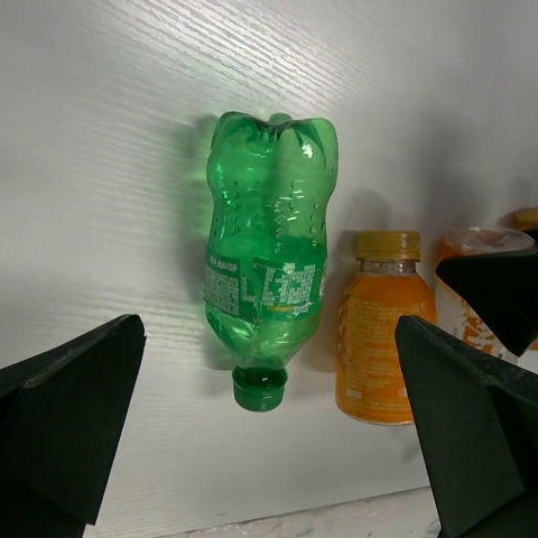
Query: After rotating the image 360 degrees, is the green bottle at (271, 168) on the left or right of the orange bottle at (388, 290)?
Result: Left.
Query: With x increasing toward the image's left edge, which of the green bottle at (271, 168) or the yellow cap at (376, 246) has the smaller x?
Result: The yellow cap.
